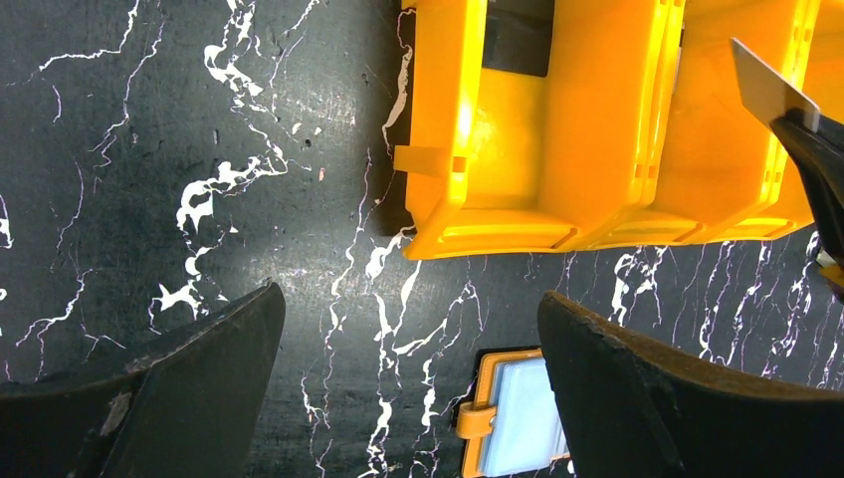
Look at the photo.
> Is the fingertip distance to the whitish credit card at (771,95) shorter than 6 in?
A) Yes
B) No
B
